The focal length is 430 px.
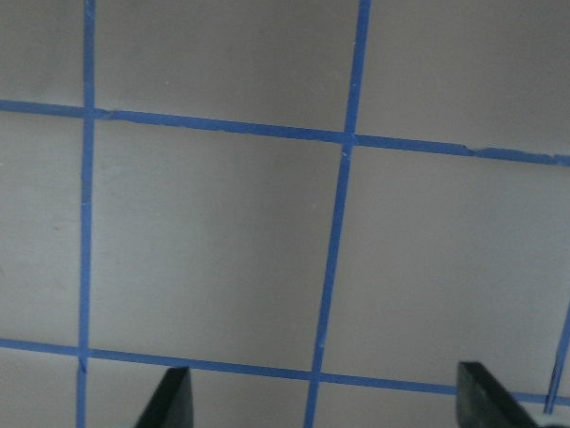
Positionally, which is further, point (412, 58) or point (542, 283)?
point (542, 283)

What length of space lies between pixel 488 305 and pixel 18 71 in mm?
491

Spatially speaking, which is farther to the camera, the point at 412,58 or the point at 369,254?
the point at 369,254

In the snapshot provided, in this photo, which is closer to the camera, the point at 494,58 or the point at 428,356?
the point at 494,58

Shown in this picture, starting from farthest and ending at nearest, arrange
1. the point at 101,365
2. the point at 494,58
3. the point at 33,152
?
the point at 101,365
the point at 33,152
the point at 494,58

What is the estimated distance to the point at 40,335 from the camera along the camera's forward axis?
0.447 metres

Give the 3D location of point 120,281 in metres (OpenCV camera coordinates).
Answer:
(-0.162, 0.067, 0.431)

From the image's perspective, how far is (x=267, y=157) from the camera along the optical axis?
0.401m

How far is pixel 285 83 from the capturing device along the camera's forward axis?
0.387 meters

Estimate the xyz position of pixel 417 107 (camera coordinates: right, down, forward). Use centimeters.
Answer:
(11.8, -9.5, 38.6)

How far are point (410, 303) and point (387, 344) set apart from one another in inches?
1.93

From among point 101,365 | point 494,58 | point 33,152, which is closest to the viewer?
point 494,58

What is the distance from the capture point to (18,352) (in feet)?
1.482

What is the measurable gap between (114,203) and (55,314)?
5.25 inches

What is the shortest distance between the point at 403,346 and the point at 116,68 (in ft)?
1.240

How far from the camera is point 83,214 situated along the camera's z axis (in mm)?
419

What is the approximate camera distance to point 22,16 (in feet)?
1.265

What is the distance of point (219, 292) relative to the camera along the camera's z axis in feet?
1.407

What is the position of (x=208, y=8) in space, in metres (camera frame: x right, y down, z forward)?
(-0.066, -0.178, 0.377)

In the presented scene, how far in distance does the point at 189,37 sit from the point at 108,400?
0.373 meters

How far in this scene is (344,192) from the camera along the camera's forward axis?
404 mm

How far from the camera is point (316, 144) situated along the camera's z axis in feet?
1.300

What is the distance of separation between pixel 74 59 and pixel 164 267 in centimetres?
20.6
